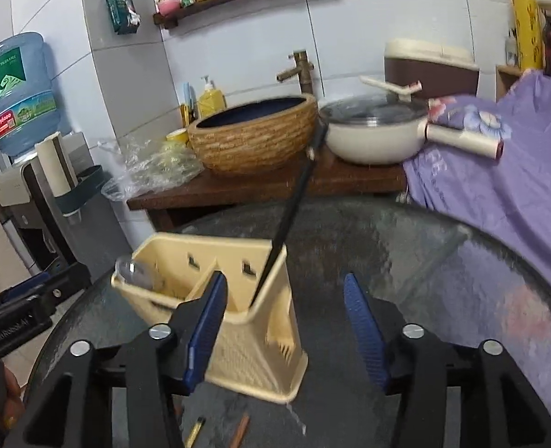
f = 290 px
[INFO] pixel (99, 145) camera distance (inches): 30.1
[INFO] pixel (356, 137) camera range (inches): 22.6
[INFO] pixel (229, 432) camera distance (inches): 8.8
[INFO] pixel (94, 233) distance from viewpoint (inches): 33.1
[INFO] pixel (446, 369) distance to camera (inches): 2.5
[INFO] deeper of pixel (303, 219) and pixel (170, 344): pixel (303, 219)
